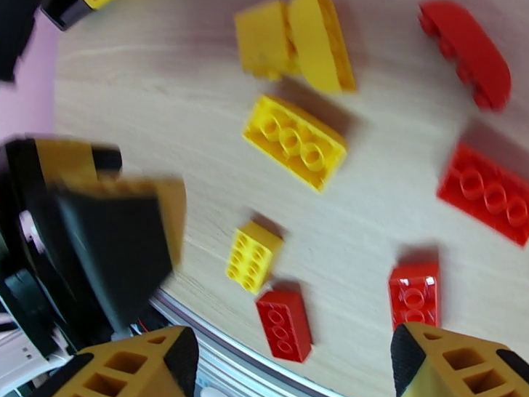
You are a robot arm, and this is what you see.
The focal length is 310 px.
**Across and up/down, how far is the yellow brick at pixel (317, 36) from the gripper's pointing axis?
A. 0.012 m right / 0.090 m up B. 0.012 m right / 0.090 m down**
A

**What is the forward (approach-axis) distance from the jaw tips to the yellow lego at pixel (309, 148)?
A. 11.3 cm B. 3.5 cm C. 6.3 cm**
A

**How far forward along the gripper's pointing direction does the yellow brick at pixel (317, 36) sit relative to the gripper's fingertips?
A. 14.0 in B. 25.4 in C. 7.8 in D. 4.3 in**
D

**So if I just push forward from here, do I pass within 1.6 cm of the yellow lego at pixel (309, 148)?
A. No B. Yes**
A

